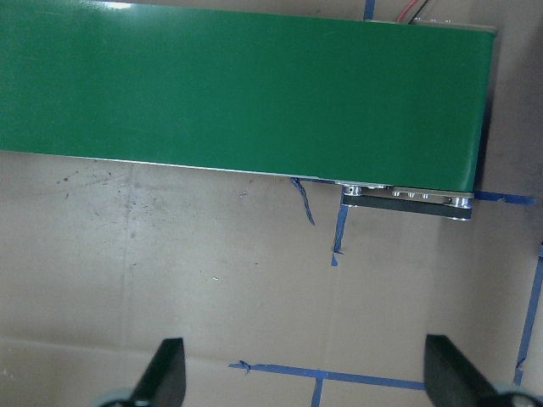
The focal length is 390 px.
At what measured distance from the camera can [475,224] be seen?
457 mm

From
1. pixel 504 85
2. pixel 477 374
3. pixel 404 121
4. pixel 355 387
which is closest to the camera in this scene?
pixel 477 374

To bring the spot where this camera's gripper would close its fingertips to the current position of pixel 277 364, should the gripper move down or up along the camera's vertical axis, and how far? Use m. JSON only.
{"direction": "down", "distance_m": 0.140}

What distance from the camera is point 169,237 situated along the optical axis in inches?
18.58

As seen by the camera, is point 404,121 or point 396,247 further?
point 396,247

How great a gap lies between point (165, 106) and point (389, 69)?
0.709 ft

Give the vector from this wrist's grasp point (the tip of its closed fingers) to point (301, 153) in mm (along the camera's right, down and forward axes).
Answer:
(16, -106, 223)

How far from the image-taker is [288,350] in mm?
483

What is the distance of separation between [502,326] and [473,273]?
7.5 cm

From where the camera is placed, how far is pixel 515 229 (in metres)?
0.456

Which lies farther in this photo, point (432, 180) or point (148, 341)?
point (148, 341)

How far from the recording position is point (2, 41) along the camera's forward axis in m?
0.381

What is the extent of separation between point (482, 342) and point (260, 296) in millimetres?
273

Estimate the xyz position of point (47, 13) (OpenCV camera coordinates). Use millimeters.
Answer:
(-217, -183, 376)

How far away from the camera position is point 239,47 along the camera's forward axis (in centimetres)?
37.3

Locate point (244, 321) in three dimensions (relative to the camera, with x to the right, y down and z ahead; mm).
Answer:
(-35, 144, 481)

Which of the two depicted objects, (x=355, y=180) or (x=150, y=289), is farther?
(x=150, y=289)

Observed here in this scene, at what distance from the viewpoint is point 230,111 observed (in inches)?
14.97

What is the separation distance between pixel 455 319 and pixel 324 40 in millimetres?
352

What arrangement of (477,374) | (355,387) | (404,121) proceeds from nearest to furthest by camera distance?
(477,374), (404,121), (355,387)

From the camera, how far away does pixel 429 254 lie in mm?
463

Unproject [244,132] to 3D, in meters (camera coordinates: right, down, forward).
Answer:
(-0.028, -0.069, 0.382)

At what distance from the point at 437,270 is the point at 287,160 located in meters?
0.231

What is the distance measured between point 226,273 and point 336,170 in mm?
189

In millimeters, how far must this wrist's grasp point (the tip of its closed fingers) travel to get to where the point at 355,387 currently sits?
377

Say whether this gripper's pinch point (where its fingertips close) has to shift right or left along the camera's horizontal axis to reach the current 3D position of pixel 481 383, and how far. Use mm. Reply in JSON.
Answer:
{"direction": "right", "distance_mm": 47}

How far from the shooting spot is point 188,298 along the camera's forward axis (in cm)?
48.0
